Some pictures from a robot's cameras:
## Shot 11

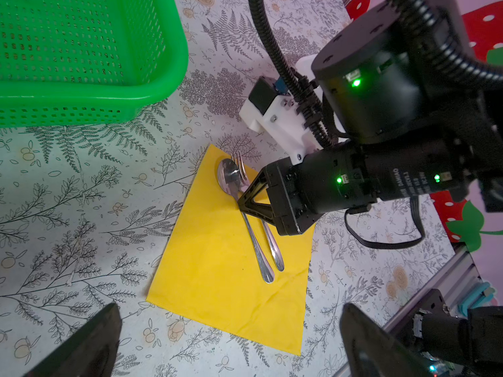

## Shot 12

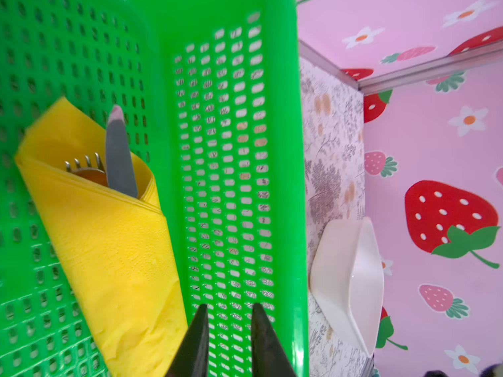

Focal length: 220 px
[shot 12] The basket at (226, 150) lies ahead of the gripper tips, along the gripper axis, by 76 millimeters.
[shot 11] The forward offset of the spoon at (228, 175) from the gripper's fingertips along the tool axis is 215 millimeters.
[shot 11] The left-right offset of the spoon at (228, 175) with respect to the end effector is 2 millimeters left.
